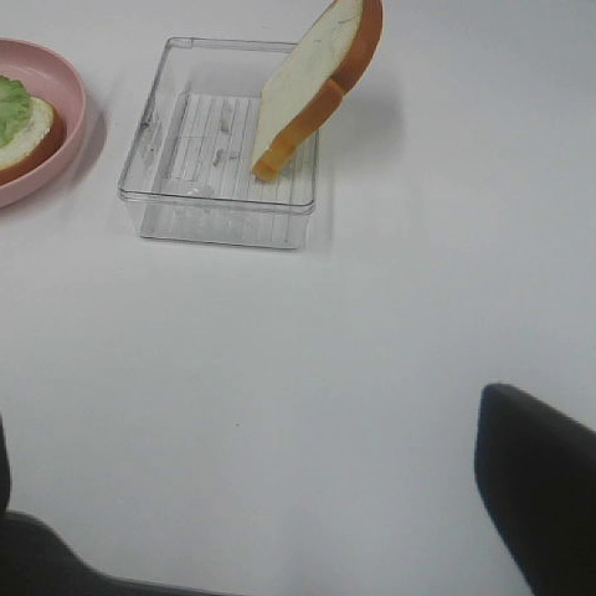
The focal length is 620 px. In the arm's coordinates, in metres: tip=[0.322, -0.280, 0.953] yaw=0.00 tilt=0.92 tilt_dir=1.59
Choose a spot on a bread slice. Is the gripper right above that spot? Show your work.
Bread slice: pixel (314, 86)
Going straight down, the gripper lands at: (232, 572)
Gap right in the picture ≈ 0.058 m
Gap up in the picture ≈ 0.293 m
Picture right, in the arm's axes = (cos(yaw), sin(yaw)) = (cos(0.00), sin(0.00)) = (1.000, 0.000)
Picture up, in the arm's axes = (-sin(yaw), cos(yaw)) = (0.000, 1.000)
Move = gap right × picture right + gap up × picture up = 0.058 × (1.000, 0.000) + 0.293 × (0.000, 1.000) = (0.058, 0.293) m
Target = tip + move = (0.322, -0.280) + (0.058, 0.293) = (0.380, 0.013) m
Distance to move = √(0.058² + 0.293²) = 0.299 m
Lined up (within 0.02 m)? 0.299 ≥ 0.02, so no
